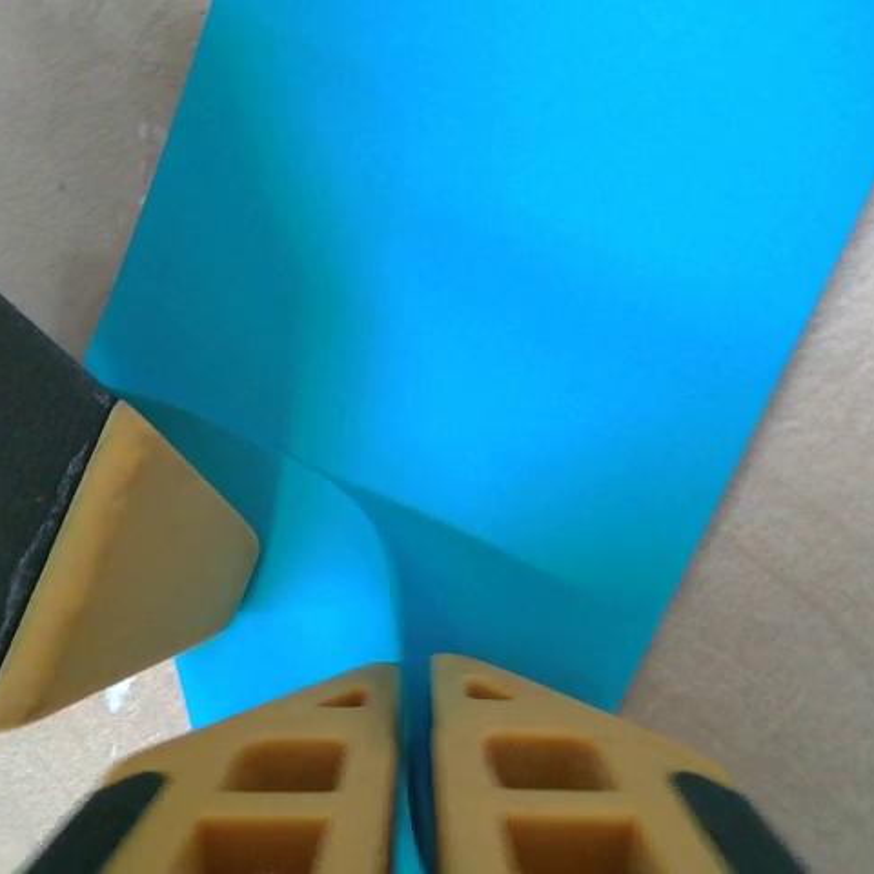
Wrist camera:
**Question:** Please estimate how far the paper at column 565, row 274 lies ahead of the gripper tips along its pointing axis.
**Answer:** Around 2.0 centimeters forward.

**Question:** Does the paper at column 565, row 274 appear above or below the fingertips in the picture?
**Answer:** The paper at column 565, row 274 appears above the fingertips in the picture.

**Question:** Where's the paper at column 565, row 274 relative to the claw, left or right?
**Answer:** Right.

